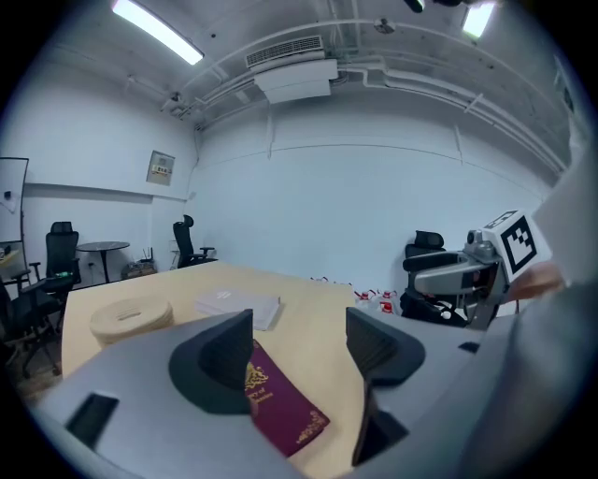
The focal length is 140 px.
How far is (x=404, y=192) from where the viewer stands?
51.57 inches

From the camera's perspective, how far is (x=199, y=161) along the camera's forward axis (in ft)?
7.271

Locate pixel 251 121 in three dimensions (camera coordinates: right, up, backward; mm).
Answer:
(-777, 1976, -1834)

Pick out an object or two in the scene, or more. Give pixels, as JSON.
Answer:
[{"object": "maroon book", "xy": [281, 412]}]

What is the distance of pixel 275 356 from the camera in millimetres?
271

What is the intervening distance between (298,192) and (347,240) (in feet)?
2.687

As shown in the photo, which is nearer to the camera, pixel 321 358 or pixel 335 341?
pixel 321 358

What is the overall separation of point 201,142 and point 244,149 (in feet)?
4.404

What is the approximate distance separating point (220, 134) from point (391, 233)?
3.192 m

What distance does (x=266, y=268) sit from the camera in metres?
1.859

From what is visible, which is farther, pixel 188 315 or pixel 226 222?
pixel 226 222

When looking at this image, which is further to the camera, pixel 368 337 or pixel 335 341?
pixel 335 341

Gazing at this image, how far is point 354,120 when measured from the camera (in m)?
1.411

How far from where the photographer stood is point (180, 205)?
2181mm

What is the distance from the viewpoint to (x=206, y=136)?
2156 mm

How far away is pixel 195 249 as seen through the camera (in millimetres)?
2295

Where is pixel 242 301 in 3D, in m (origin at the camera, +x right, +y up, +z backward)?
(-0.192, -0.203, -0.437)

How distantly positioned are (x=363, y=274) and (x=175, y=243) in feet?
10.275
